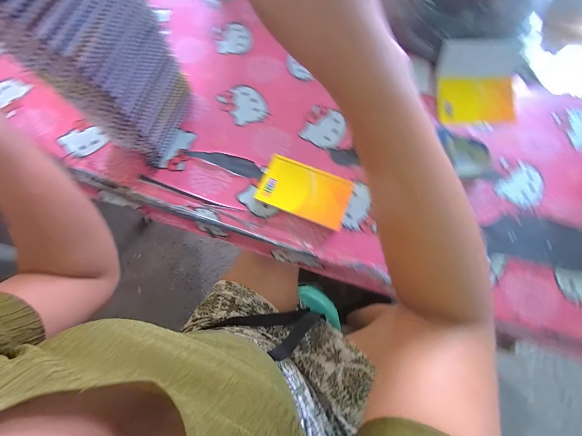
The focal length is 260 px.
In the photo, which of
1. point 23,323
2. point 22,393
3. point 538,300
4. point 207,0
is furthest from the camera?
point 207,0

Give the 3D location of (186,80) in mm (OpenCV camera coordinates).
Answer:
(-169, -221, 417)

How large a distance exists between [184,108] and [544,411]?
1629mm

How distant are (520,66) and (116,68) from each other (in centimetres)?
61.4

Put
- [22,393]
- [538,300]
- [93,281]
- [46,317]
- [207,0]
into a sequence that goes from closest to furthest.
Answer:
1. [22,393]
2. [46,317]
3. [93,281]
4. [538,300]
5. [207,0]

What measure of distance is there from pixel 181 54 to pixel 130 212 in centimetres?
94.9

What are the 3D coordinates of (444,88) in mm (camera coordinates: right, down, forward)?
(267, -225, 452)

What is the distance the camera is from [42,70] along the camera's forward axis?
22.9 cm

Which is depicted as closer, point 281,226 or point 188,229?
point 281,226

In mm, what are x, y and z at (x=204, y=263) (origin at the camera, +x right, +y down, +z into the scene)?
(-415, 218, 1241)

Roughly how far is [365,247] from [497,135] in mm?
304

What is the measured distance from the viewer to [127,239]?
120.1 centimetres

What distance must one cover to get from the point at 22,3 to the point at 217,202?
259 millimetres

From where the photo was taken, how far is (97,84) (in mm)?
275

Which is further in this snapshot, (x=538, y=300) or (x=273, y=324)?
(x=273, y=324)

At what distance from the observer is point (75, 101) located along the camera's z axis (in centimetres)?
26.0

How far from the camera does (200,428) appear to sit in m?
0.142

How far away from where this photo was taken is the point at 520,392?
1.094m

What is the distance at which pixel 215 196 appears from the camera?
0.402m

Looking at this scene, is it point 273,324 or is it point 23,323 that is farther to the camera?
point 273,324

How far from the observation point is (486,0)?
380 millimetres

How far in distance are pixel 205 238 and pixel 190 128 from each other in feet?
2.882

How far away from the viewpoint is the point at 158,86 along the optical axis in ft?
1.192
